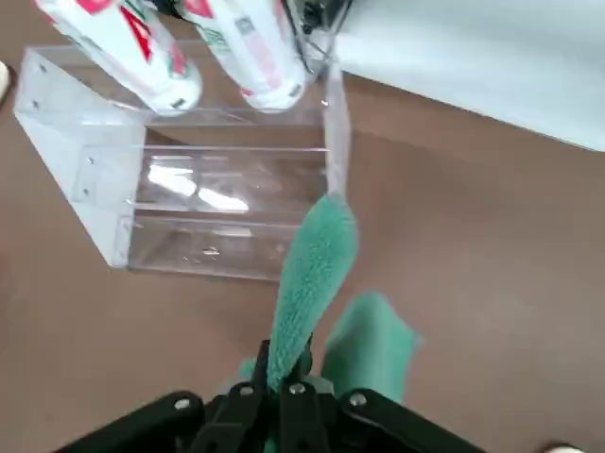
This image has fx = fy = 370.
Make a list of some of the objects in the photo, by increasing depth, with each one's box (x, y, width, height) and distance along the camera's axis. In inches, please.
white red bottle: [176, 0, 130, 111]; 10.4 in
white red bottle: [36, 0, 166, 116]; 10.9 in
white board: [337, 0, 268, 151]; 20.0 in
clear acrylic rack: [14, 41, 337, 238]; 22.4 in

